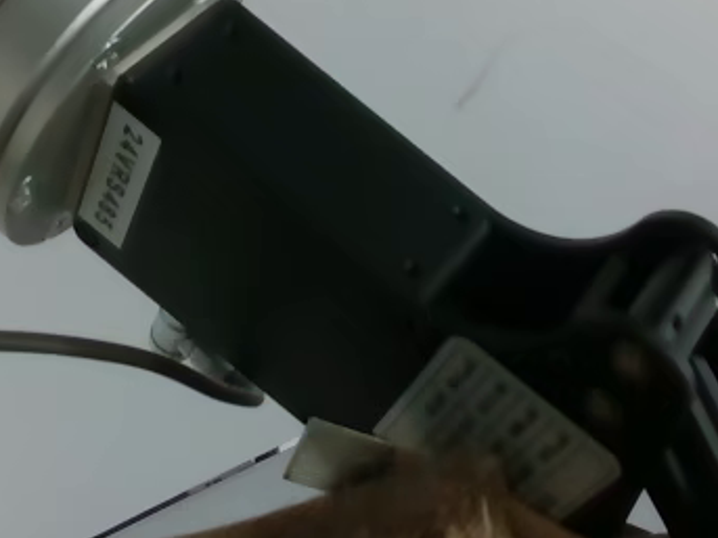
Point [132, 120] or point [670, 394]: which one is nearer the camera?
Comparing how far point [132, 120] and point [670, 394] are from the camera, the nearer is point [670, 394].
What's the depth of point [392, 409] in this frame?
Along the camera's viewing axis, point [392, 409] is 145 millimeters out.
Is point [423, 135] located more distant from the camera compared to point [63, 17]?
Yes
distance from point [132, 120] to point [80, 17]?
The straight-line distance between point [132, 120] and point [80, 17] is 13 millimeters.
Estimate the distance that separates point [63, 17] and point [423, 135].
The straight-line distance between point [63, 17] and point [423, 135] is 543 millimeters.
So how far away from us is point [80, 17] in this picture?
The range from the camera to point [80, 17] is 138 millimeters.
